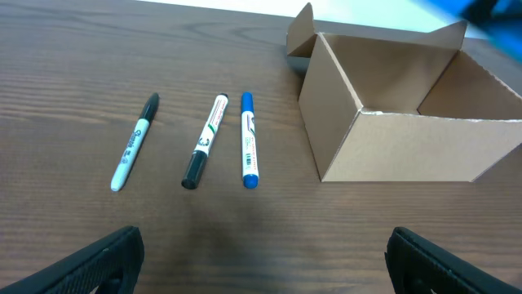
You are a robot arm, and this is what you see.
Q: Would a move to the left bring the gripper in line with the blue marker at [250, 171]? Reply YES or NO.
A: YES
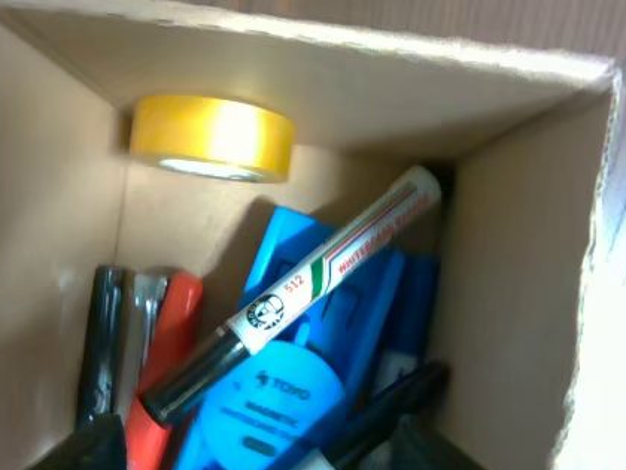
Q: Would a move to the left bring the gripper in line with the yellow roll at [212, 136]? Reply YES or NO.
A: YES
